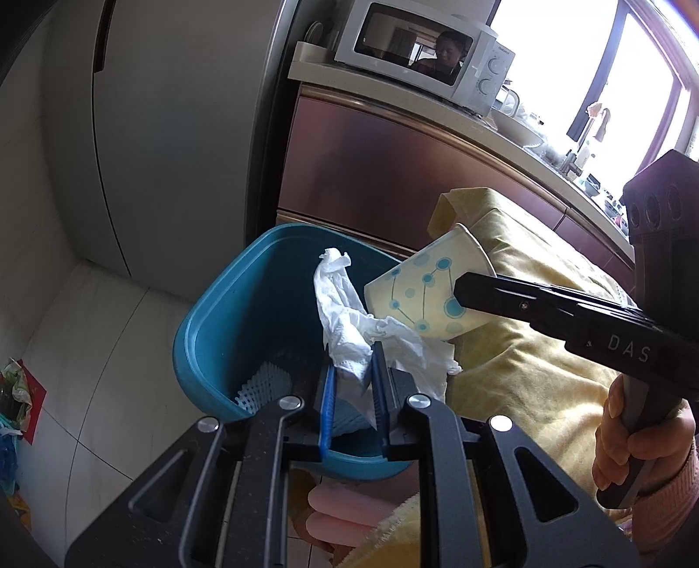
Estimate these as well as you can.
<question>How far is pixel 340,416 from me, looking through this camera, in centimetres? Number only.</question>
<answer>23.4</answer>
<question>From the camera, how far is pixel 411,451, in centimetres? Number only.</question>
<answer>6.5</answer>
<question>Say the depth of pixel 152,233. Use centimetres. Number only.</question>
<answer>61.4</answer>
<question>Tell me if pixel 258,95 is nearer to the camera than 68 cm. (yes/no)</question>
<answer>Yes.</answer>
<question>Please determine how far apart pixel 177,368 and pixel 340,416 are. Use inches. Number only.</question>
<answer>6.2</answer>
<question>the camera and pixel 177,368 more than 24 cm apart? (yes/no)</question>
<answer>No.</answer>
